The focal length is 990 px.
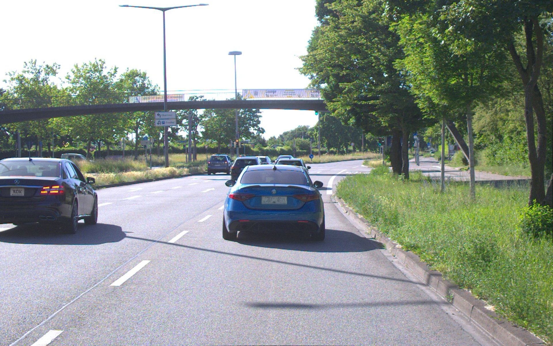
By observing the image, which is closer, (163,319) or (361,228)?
(163,319)

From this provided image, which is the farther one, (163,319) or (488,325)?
(163,319)

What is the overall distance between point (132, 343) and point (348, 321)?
2251mm

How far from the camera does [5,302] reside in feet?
34.4

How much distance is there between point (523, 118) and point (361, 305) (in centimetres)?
4956

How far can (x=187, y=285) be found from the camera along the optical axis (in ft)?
39.5

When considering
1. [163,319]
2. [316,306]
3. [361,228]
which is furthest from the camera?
[361,228]

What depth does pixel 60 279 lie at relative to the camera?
12.3 m

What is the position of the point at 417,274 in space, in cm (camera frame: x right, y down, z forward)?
(195, 141, 1344)

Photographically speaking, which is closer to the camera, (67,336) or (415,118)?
(67,336)

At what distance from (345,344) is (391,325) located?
3.84ft

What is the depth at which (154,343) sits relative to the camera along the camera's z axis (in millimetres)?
8280

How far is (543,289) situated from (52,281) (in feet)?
19.6

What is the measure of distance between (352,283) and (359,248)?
15.4 feet

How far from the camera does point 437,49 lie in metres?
24.5

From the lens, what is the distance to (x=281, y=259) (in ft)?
49.6

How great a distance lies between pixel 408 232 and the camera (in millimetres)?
17129

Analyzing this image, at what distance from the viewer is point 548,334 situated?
7543 millimetres

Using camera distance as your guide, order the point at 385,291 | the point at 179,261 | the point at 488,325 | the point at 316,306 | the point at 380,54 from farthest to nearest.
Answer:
the point at 380,54 > the point at 179,261 > the point at 385,291 > the point at 316,306 > the point at 488,325

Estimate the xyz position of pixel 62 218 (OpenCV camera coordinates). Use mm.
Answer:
(-3793, 862, 17597)

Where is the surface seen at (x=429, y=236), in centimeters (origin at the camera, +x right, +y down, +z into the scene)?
(249, 107, 1590)

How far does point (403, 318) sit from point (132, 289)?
342 cm

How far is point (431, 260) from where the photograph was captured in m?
13.3
